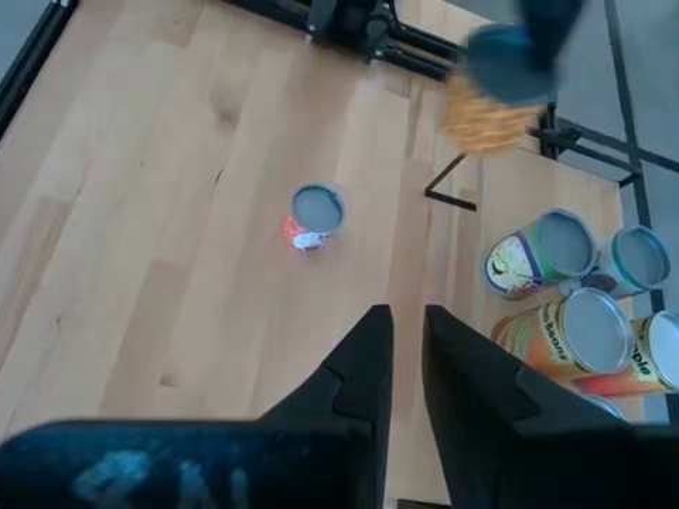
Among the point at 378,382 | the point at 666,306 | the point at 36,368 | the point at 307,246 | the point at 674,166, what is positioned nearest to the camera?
the point at 378,382

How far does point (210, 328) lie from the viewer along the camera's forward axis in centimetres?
50.7

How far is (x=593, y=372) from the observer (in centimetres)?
34.2

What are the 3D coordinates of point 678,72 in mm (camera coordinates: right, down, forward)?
(2139, -1148, 2761)

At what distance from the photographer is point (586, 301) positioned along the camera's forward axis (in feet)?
1.172

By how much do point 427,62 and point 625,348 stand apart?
55.8 centimetres

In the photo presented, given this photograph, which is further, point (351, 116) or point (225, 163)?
point (351, 116)

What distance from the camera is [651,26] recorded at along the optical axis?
9.441 feet

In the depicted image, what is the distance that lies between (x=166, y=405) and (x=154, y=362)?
4.5cm

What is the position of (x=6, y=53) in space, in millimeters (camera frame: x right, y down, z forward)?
(-1032, -624, 1412)

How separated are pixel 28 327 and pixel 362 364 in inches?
19.70

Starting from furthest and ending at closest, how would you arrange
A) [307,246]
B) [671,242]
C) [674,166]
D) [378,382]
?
[674,166] → [671,242] → [307,246] → [378,382]

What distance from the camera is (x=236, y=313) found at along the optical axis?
1.712 ft

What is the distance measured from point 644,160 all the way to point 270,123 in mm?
2416

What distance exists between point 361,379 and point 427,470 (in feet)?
1.702

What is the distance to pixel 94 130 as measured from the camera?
55.0 centimetres

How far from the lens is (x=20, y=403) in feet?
1.425

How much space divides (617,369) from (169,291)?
441 mm

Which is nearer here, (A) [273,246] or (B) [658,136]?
(A) [273,246]

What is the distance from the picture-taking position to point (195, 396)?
47.9 cm

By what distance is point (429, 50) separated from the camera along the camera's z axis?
0.755 meters

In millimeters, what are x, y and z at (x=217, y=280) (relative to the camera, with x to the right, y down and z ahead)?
(-142, 30, 529)

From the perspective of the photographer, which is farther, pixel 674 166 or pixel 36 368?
pixel 674 166
